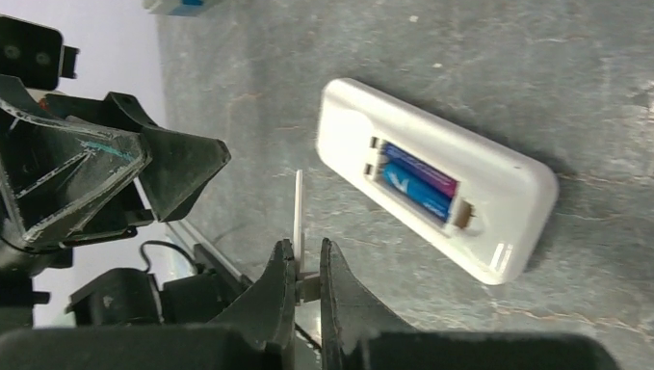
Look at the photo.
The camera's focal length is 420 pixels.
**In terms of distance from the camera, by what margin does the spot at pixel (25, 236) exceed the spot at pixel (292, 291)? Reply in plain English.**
Just about 10.1cm.

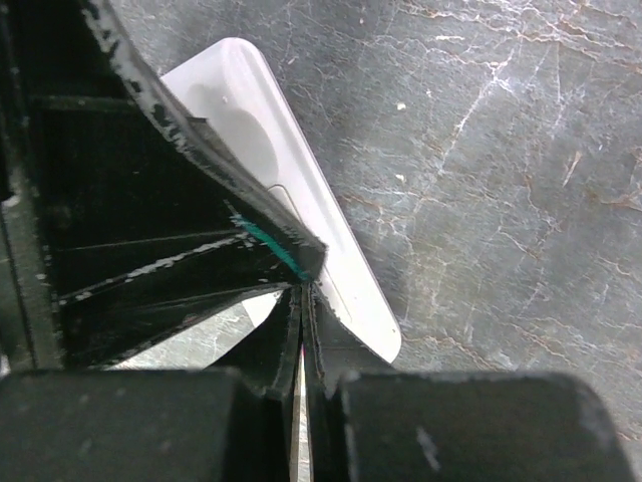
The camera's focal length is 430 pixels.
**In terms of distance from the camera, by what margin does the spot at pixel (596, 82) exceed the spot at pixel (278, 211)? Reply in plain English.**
Just about 4.1cm.

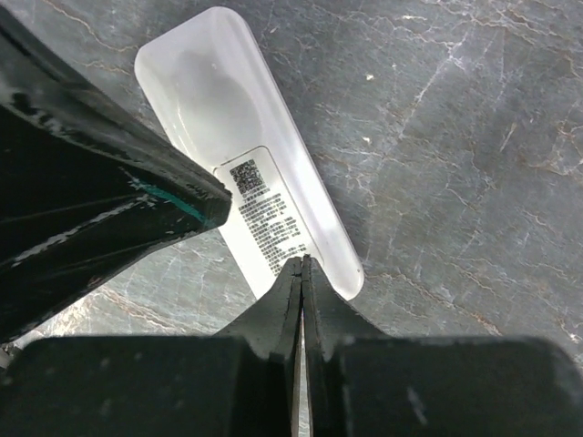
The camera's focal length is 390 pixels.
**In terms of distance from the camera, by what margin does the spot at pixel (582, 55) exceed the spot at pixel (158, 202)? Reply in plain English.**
Just about 4.8cm.

